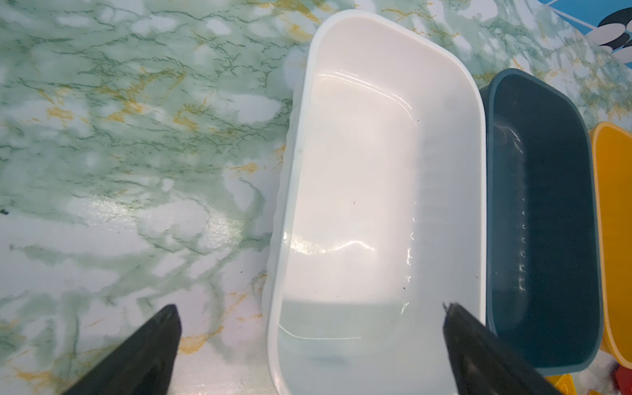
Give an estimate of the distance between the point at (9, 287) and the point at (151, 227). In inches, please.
Somewhere around 2.9 in.
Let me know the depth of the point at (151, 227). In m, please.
Maybe 0.182 m.
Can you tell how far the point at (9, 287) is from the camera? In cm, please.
It's 15.4 cm away.
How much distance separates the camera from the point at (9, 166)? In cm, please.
It's 15.2 cm away.
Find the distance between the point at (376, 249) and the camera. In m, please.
It's 0.251 m away.
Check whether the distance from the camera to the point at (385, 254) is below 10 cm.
No.
